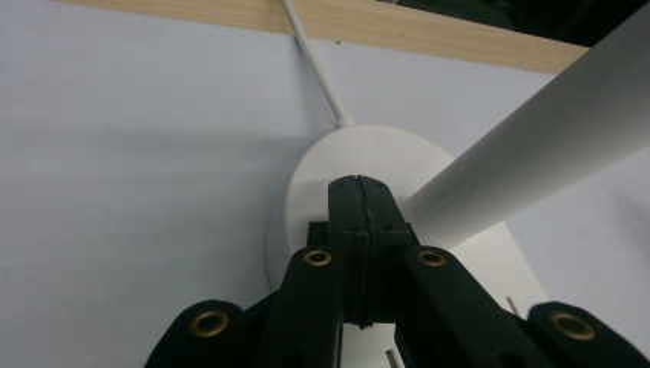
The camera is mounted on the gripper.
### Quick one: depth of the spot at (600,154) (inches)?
about 2.7 in

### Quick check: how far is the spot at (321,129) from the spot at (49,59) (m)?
about 0.121 m

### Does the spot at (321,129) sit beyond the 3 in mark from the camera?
yes

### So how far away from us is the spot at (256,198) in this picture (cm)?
about 14.2 cm

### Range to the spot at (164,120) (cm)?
about 14.4 cm

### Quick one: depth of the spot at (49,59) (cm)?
about 13.8 cm

